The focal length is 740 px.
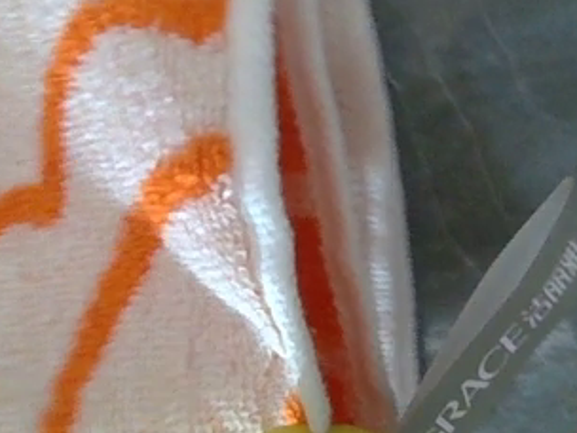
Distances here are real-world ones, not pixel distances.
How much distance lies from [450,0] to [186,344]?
7.0cm

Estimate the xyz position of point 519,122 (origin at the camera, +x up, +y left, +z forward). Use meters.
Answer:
(0.016, -0.039, 0.123)

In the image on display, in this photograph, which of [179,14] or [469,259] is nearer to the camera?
[179,14]

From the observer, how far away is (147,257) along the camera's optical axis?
0.382 ft

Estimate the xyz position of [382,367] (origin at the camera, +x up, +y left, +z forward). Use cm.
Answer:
(-2.3, -1.4, 11.4)

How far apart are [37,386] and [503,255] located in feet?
0.259

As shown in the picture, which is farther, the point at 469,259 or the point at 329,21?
the point at 469,259

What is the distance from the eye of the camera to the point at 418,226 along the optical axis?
135 mm

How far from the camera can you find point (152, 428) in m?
0.115

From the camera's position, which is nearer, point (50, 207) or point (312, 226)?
point (312, 226)

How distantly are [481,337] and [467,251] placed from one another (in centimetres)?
2.7

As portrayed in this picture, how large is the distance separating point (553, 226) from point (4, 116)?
9.3 centimetres

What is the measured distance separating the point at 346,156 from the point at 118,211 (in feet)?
0.121

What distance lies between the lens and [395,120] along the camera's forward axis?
130 mm

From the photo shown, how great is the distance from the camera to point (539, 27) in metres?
0.118

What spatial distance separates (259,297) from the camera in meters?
0.106

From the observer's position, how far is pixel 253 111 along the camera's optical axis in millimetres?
99

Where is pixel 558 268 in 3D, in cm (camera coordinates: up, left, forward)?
(-0.8, -4.3, 11.7)

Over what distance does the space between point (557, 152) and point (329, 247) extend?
46mm

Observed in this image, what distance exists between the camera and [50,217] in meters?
0.125

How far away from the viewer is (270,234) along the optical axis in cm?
9.9
